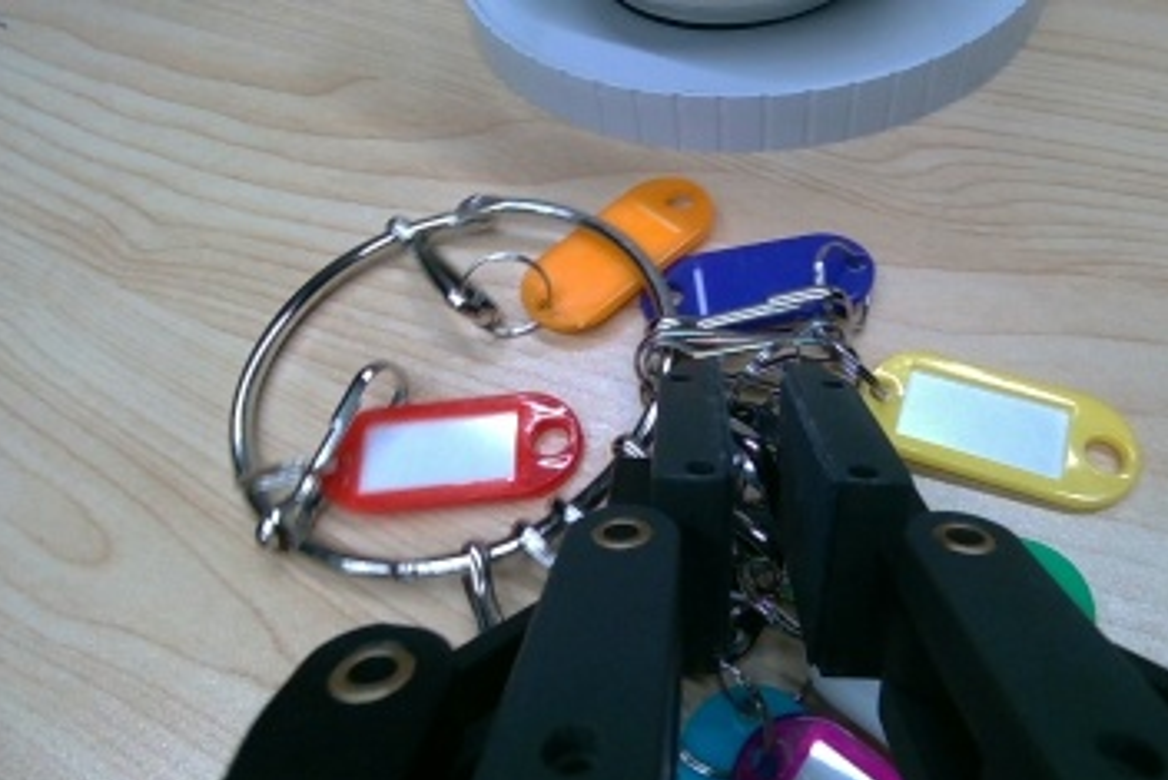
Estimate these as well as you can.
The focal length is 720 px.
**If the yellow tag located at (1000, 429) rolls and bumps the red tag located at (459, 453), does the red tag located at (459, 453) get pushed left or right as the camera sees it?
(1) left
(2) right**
(1) left

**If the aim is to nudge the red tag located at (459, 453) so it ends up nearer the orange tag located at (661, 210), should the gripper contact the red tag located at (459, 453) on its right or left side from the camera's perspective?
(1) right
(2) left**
(2) left

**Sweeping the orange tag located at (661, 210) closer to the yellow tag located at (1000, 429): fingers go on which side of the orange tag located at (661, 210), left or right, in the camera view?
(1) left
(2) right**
(1) left

